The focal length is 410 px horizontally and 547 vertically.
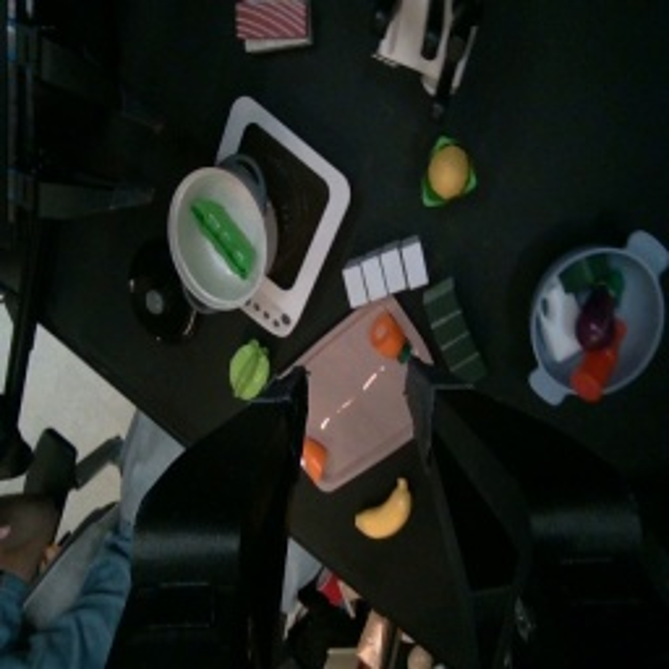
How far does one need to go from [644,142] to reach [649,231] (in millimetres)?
69

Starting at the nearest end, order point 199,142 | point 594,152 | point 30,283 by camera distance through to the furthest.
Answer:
point 594,152 < point 199,142 < point 30,283

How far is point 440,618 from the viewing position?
2.056 feet

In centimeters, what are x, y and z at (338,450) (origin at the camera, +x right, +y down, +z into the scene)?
(0.4, 12.6, 58.7)

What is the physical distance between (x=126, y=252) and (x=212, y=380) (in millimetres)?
184

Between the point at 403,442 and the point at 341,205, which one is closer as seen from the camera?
the point at 341,205

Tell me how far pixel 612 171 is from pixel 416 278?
0.214 metres

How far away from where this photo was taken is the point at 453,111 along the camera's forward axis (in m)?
0.440

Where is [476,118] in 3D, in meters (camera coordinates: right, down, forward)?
(0.151, -0.172, 0.437)

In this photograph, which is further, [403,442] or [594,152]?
[403,442]

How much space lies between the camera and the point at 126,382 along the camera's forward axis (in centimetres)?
65.2

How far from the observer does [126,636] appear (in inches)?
2.69

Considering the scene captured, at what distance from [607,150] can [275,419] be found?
0.455m

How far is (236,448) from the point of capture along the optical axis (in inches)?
3.63

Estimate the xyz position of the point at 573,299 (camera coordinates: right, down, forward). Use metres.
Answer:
(0.253, -0.027, 0.433)

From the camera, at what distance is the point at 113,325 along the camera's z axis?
0.628 m

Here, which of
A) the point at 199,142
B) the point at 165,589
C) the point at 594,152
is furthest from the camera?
the point at 199,142

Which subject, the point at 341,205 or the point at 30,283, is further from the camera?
the point at 30,283

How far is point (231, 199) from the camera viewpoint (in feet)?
1.551

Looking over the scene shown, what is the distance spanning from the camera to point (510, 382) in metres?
0.503

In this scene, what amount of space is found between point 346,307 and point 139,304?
11.61 inches

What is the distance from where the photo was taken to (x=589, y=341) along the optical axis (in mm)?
408

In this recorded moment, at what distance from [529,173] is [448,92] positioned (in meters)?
0.173
